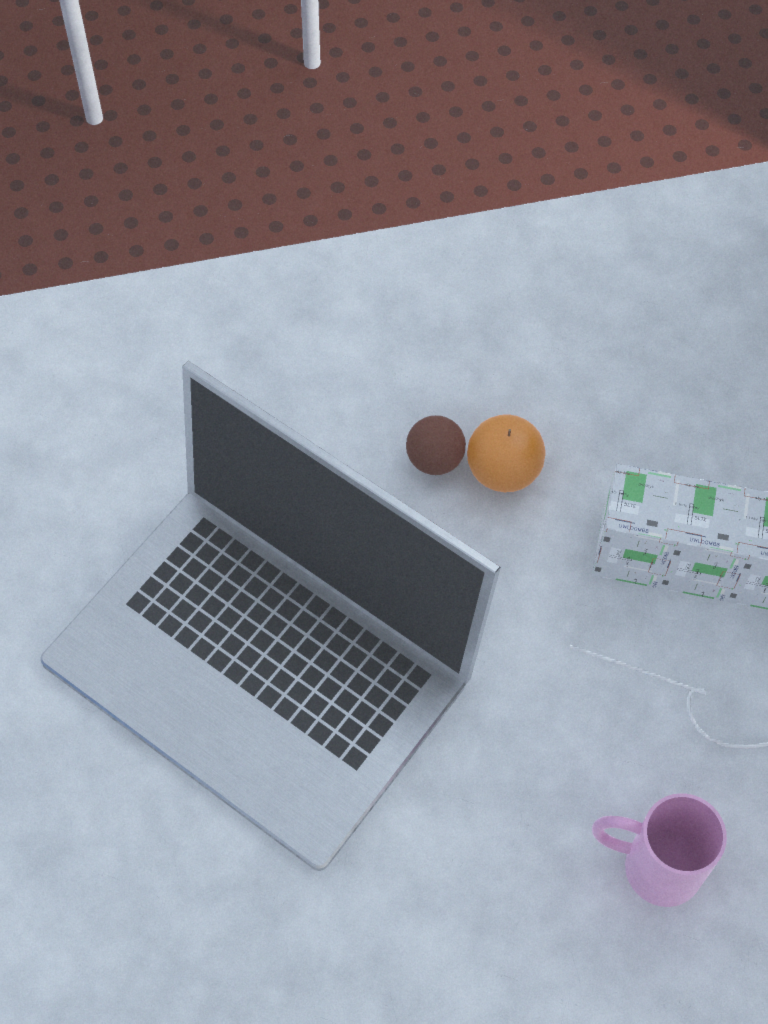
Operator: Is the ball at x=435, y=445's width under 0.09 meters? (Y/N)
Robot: Y
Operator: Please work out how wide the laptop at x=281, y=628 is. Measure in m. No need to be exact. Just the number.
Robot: 0.3
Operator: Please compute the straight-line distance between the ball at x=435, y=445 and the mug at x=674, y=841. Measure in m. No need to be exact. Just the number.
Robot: 0.4
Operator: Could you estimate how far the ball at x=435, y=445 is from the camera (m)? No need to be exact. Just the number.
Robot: 1.5
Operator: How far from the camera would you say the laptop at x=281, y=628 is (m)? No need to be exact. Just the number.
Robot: 1.5
